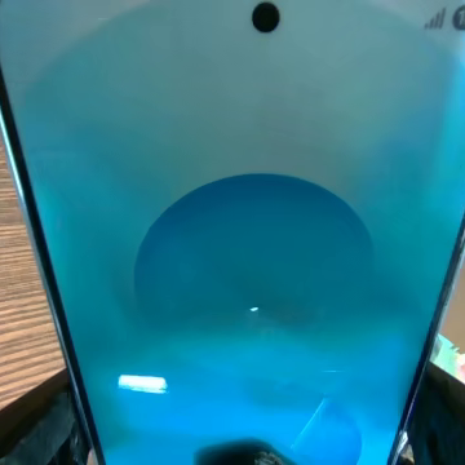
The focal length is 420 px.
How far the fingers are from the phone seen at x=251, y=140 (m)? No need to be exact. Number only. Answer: 0.06
